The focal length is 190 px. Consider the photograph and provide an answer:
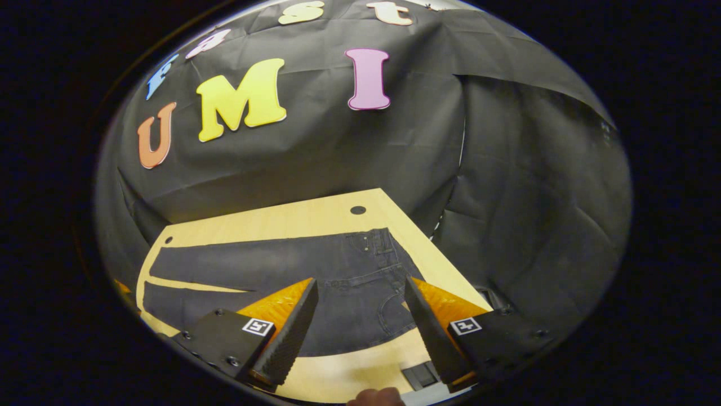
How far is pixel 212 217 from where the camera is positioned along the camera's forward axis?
0.605 m

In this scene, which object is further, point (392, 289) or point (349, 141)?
point (349, 141)

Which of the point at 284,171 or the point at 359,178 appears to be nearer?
the point at 284,171

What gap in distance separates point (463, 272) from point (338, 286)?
946mm

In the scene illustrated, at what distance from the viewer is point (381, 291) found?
292 mm

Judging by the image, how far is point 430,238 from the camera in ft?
3.408

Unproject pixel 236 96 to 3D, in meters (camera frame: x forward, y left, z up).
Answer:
(0.379, 0.420, 0.423)

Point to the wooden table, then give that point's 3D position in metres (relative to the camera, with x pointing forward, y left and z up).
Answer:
[293, 219], at (0.580, 0.231, -0.045)

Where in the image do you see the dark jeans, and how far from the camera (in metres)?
(293, 277), 0.336 metres

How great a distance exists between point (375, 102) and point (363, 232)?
0.489 metres

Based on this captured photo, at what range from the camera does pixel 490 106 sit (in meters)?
0.498

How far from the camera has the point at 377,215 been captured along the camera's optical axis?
1.881 feet

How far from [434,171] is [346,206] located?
0.429 metres

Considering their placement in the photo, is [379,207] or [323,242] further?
[379,207]

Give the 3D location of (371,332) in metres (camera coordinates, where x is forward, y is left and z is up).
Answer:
(0.220, -0.016, -0.223)

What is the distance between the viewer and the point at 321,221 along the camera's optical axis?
0.565 meters

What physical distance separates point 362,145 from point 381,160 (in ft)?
0.359

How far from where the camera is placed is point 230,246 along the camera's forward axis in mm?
405

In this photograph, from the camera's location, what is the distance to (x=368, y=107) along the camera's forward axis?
0.528 meters
